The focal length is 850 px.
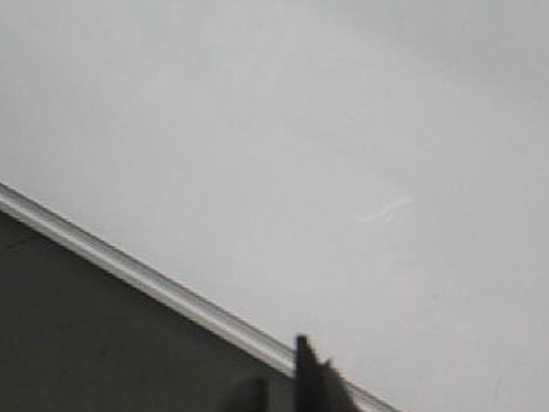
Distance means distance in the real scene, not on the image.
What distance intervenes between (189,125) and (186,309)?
0.366 ft

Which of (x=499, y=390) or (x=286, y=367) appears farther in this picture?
(x=286, y=367)

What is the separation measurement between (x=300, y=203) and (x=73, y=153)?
135 millimetres

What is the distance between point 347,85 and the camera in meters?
0.387

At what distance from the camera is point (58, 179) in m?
0.485

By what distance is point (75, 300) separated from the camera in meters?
1.200

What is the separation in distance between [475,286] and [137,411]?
32.36 inches

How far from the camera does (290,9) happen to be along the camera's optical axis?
1.256 ft

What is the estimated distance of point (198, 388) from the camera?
115.9cm

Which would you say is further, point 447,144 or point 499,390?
point 499,390

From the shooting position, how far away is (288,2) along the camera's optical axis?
1.252 feet

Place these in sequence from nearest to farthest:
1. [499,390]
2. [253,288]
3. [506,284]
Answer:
[506,284]
[499,390]
[253,288]

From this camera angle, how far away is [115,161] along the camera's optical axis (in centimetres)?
46.3

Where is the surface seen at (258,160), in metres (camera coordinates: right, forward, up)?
(-0.008, 0.425, 0.023)

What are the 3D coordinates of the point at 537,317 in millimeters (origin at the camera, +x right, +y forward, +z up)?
(123, 400, -52)

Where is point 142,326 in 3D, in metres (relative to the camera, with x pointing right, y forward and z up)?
(-0.184, 1.189, -0.168)

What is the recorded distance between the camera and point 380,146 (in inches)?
15.54

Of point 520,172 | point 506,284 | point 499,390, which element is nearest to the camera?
point 520,172

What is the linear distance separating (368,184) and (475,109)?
0.065 metres

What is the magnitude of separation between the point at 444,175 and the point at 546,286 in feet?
0.227

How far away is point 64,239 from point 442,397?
9.08 inches

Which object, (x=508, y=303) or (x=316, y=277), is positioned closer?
(x=508, y=303)

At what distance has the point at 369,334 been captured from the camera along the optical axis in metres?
0.446
